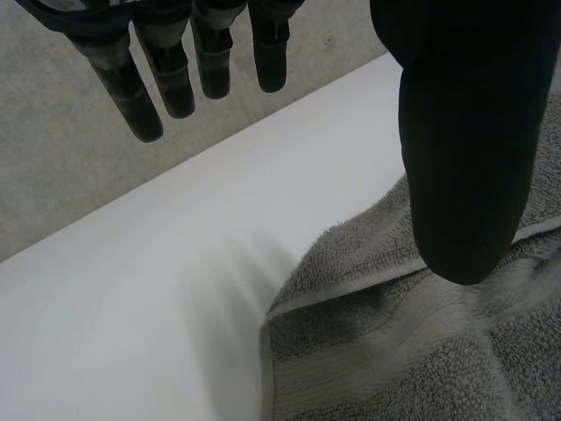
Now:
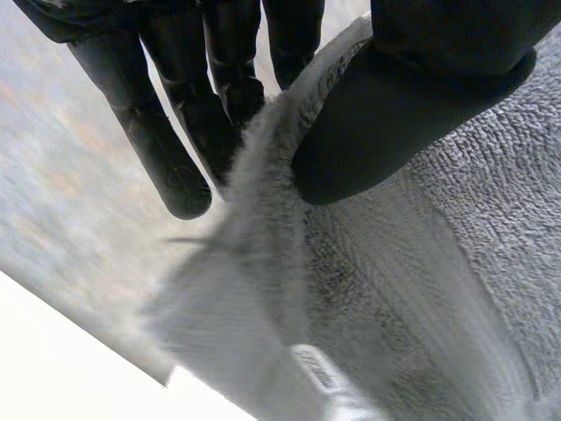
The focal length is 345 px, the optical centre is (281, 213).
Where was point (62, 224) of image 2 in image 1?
out of view
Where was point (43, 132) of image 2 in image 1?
out of view
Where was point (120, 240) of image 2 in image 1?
out of view
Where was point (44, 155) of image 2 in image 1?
out of view
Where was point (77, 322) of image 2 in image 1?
out of view
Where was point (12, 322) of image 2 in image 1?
out of view
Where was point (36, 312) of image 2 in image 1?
out of view
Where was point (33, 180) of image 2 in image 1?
out of view
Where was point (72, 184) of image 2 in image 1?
out of view
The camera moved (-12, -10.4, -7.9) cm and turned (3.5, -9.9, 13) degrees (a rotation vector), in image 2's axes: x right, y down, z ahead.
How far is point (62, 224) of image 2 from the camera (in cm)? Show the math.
Match in image 1: out of view, so can't triangulate
Depth by eye ≈ 60.0 cm
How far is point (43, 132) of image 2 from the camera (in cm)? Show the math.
Match in image 1: out of view, so can't triangulate
Depth by eye ≈ 55.8 cm
